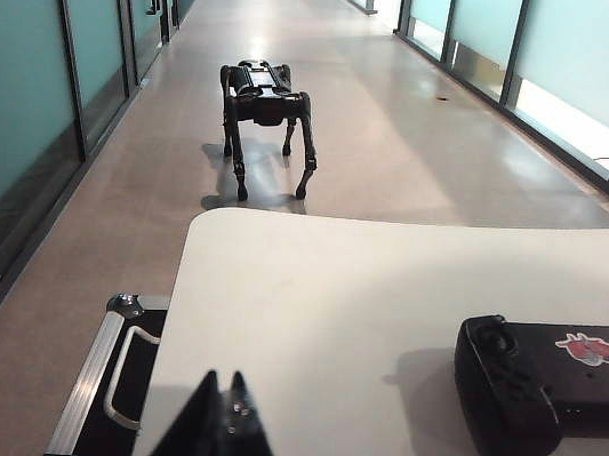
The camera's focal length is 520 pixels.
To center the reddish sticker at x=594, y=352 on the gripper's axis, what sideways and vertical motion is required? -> Right 24.7cm; down 21.8cm
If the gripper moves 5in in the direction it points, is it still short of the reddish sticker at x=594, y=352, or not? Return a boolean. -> True
